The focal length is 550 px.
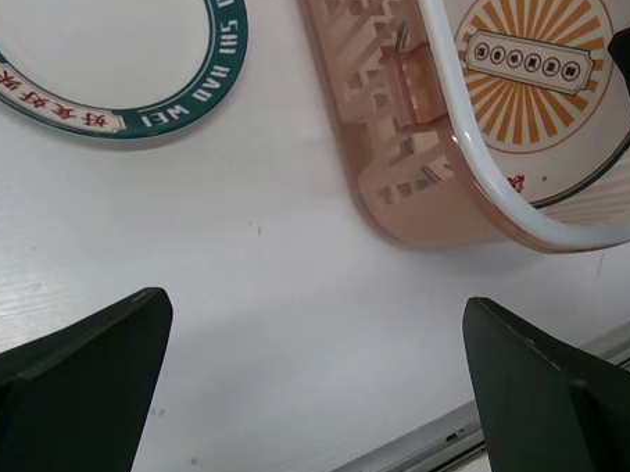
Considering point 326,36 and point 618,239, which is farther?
point 326,36

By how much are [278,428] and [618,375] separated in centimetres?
32.4

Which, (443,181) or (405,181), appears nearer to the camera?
(443,181)

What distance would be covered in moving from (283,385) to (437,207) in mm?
166

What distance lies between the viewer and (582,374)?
8.7 cm

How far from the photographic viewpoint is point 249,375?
0.379 m

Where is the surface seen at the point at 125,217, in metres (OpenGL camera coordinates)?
(-0.124, 0.012, -0.361)

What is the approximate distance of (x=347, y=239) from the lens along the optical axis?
1.434ft

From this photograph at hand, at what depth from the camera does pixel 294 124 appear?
0.435 meters

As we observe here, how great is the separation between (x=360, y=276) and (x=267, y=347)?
9.6 cm

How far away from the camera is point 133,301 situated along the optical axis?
13.3 centimetres

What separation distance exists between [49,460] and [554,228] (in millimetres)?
288

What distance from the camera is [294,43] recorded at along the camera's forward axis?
0.450 metres

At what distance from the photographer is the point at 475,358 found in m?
0.136

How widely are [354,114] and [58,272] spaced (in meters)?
0.233

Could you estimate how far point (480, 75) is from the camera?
0.387 meters

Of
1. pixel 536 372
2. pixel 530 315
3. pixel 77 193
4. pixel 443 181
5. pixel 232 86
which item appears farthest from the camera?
pixel 530 315

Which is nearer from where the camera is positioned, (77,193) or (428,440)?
(77,193)

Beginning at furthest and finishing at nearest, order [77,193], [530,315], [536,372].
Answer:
[530,315] → [77,193] → [536,372]

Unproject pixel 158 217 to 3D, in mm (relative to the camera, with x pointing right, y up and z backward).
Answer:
(-105, 13, -372)

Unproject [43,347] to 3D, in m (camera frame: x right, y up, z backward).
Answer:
(-0.050, -0.020, -0.101)

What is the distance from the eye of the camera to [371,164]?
40.4cm

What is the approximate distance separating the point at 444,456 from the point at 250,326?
0.653 feet
